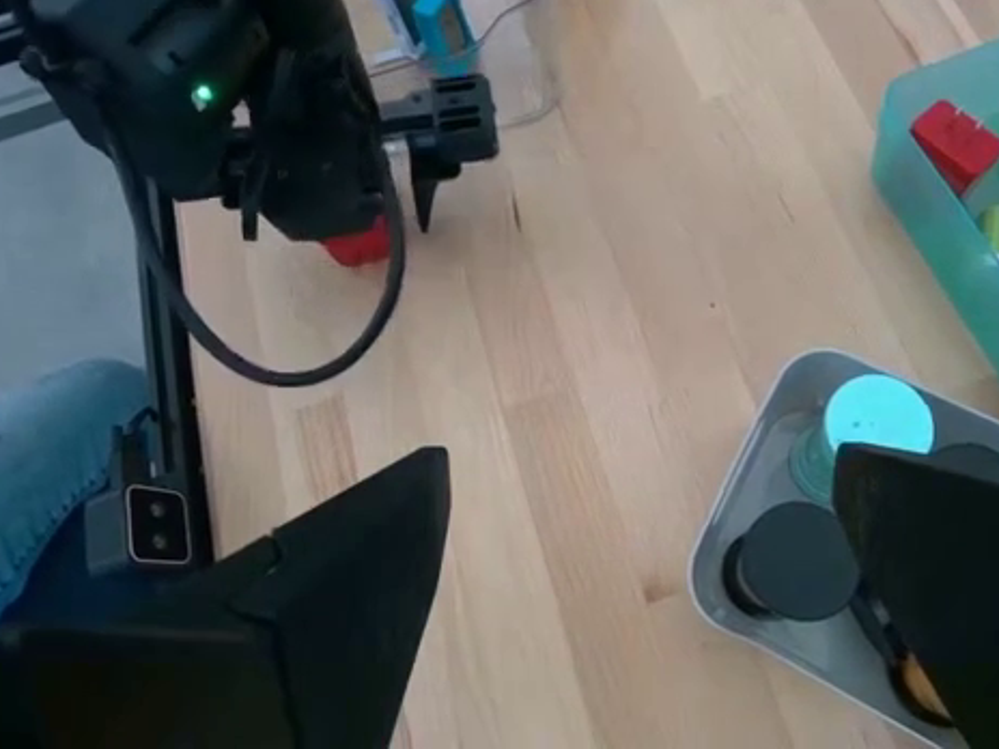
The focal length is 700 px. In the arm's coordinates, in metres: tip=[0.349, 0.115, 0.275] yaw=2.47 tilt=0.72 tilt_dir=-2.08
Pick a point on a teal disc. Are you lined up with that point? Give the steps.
Teal disc: at (879, 414)
Going straight down, the gripper lands at: (681, 572)
Offset right in the picture ≈ 0.087 m
Offset up in the picture ≈ 0.059 m
Picture right, in the arm's axes = (cos(yaw), sin(yaw)) = (cos(2.47), sin(2.47)) = (-0.783, 0.622)
Picture up, in the arm's axes = (-sin(yaw), cos(yaw)) = (-0.622, -0.783)
Move = offset right × picture right + offset up × picture up = 0.087 × (-0.783, 0.622) + 0.059 × (-0.622, -0.783) = (-0.105, 0.008) m
Goal = tip + move = (0.349, 0.115) + (-0.105, 0.008) = (0.244, 0.123) m
Length of the move = √((-0.105)² + 0.008²) = 0.105 m
Lined up (within 0.02 m)? 0.105 ≥ 0.02, so no
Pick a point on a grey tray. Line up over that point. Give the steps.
Grey tray: at (776, 453)
Going straight down, the gripper lands at: (681, 572)
Offset right in the picture ≈ 0.055 m
Offset up in the picture ≈ 0.064 m
Picture right, in the arm's axes = (cos(yaw), sin(yaw)) = (cos(2.47), sin(2.47)) = (-0.783, 0.622)
Picture up, in the arm's axes = (-sin(yaw), cos(yaw)) = (-0.622, -0.783)
Move = offset right × picture right + offset up × picture up = 0.055 × (-0.783, 0.622) + 0.064 × (-0.622, -0.783) = (-0.083, -0.016) m
Goal = tip + move = (0.349, 0.115) + (-0.083, -0.016) = (0.266, 0.099) m
Length of the move = √((-0.083)² + (-0.016)²) = 0.085 m
Lined up to begin with (within 0.02 m)? 0.085 ≥ 0.02, so no
